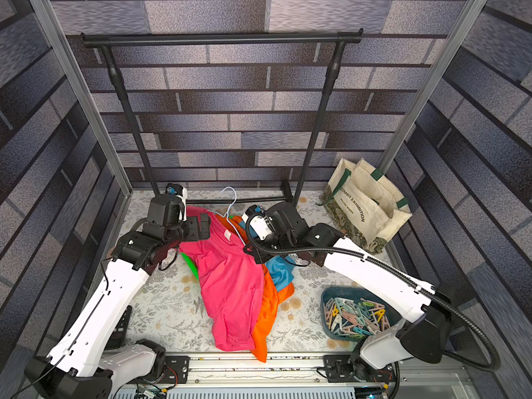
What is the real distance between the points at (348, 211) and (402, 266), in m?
0.329
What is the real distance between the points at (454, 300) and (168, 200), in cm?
54.5
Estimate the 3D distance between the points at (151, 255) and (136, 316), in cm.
50.0
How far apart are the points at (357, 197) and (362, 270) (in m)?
0.530
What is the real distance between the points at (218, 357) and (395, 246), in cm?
85.8
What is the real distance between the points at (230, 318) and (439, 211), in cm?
76.9
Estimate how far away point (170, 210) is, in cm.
52.7
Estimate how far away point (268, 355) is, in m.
0.789
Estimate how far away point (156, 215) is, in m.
0.513
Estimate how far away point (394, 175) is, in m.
1.095
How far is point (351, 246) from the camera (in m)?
0.512
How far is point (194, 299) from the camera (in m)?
0.894
